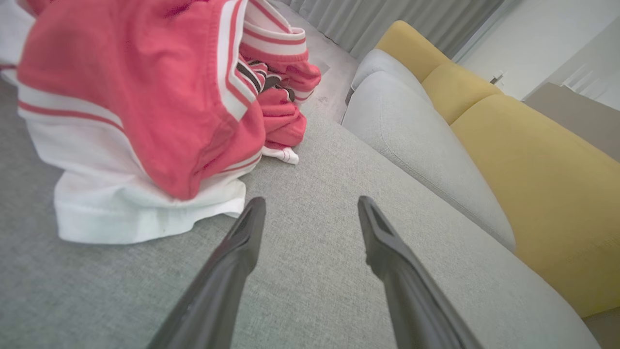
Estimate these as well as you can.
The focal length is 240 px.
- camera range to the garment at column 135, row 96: 4.6 in.
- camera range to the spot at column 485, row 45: 96.2 in.
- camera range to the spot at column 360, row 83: 62.4 in.
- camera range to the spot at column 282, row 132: 8.6 in.
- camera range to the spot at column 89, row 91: 4.3 in.
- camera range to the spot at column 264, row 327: 5.3 in.
